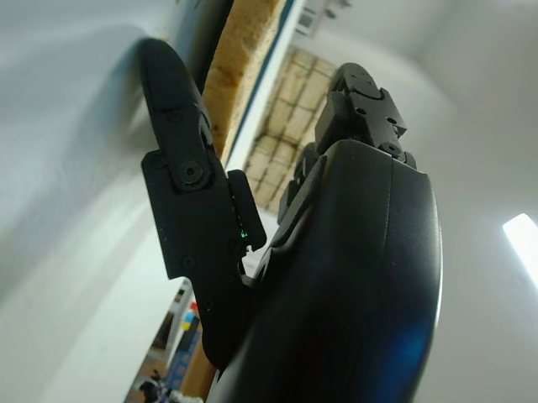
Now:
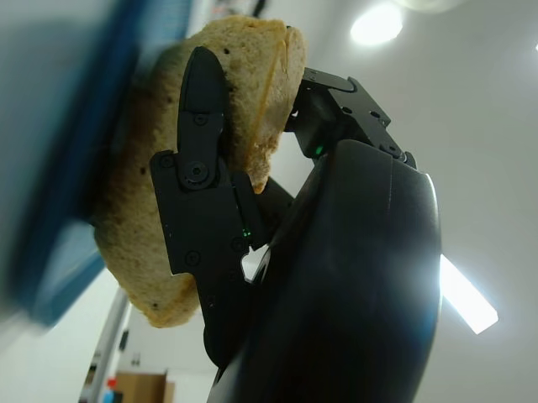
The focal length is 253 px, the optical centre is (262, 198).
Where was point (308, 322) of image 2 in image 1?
on the gripper
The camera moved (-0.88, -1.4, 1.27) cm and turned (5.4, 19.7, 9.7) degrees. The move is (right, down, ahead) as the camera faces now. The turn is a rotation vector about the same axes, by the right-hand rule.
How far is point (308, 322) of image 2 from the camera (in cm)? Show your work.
Match in image 1: it moves with the camera, so can't triangulate
Estimated depth ≈ 5.2 cm
